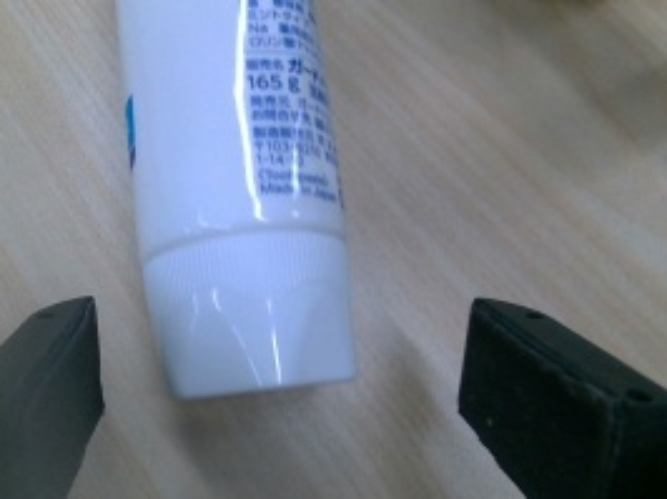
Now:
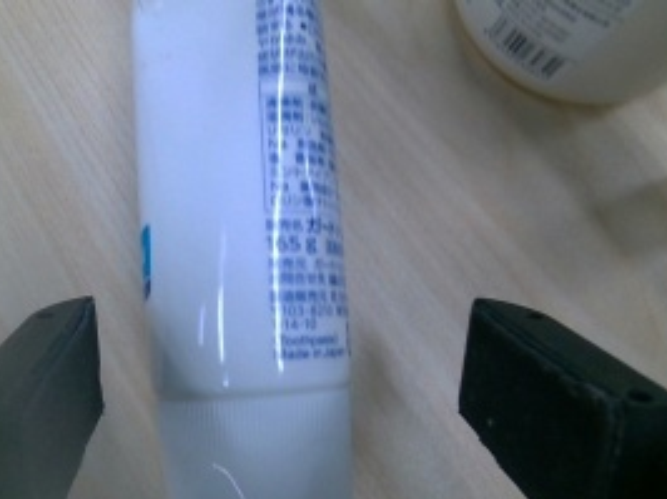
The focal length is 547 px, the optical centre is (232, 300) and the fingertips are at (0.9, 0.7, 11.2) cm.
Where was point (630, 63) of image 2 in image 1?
out of view
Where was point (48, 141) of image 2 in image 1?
[37, 60]
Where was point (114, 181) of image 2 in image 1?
[101, 93]
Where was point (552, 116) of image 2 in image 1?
[542, 10]
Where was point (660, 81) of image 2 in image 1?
out of view
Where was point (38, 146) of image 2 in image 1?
[27, 66]
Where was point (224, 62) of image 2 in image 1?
out of view
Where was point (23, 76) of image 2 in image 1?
[11, 3]
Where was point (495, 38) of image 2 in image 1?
out of view
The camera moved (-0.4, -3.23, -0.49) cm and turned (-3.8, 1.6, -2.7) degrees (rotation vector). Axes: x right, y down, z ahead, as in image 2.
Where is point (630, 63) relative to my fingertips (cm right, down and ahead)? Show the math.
Same point in image 1: out of view, so can't triangulate
Depth by eye ≈ 12.0 cm
Right of the camera = (x − centre x) × depth ÷ focal length = (630 − 232) × 12.0 ÷ 547 = 8.7 cm
Down from the camera = (y − centre y) × depth ÷ focal length = (63 − 300) × 12.0 ÷ 547 = -5.2 cm
From the fingertips = (right, down, depth) − fingertips = (8.7, -5.2, 12.0) − (0.9, 0.7, 11.2) = (7.8, -5.9, 0.8) cm
Between the fingers? no
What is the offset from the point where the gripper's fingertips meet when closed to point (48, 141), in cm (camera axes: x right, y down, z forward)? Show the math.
Same point in image 1: (37, 60)
Lens distortion: small
With the camera's turn undone = (37, 60) rotated by (3.8, -1.6, 2.7) degrees = (26, 3)
Disparity in y = 3 − 141 = -138 px
Pixels from centre = 3 − 300 = -297 px
Depth = (focal length × move down − pixels from centre × move ahead) ÷ disparity = (547 × (-3.23) − (-297) × (-0.49)) ÷ (-138) = (-1766.81 − 145.53) ÷ (-138) = -1912.34 ÷ (-138) = 13.9 cm
Right of the camera = (x − centre x) × depth ÷ focal length = (48 − 232) × 13.9 ÷ 547 = -4.7 cm
Down from the camera = (y − centre y) × depth ÷ focal length = (141 − 300) × 13.9 ÷ 547 = -4.0 cm
From the fingertips = (right, down, depth) − fingertips = (-4.7, -4.0, 13.9) − (0.9, 0.7, 11.2) = (-5.6, -4.7, 2.7) cm
Between the fingers? no
